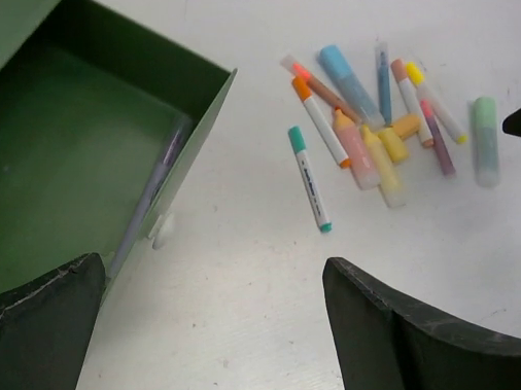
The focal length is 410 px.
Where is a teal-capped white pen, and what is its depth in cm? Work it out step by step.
Pixel: (299, 146)
Edges: (292, 128), (326, 231)
Apparent size = √((326 − 292)² + (231 − 128)²) = 108 px
Physical size ≈ 12.2 cm
Depth = focal length × physical size ÷ apparent size = 410 × 12.2 ÷ 108 = 46.3 cm
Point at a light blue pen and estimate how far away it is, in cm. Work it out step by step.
Pixel: (333, 61)
Edges: (324, 48), (378, 129)
Apparent size = √((378 − 324)² + (129 − 48)²) = 97 px
Physical size ≈ 11.7 cm
Depth = focal length × physical size ÷ apparent size = 410 × 11.7 ÷ 97 = 49.5 cm
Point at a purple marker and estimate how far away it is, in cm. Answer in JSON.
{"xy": [447, 167], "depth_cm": 47.4}
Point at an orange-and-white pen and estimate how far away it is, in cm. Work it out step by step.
Pixel: (340, 154)
Edges: (295, 77), (347, 167)
Apparent size = √((347 − 295)² + (167 − 77)²) = 104 px
Physical size ≈ 12.3 cm
Depth = focal length × physical size ÷ apparent size = 410 × 12.3 ÷ 104 = 48.5 cm
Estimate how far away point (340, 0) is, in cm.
53.4
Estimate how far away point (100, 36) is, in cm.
23.8
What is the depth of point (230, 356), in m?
0.37
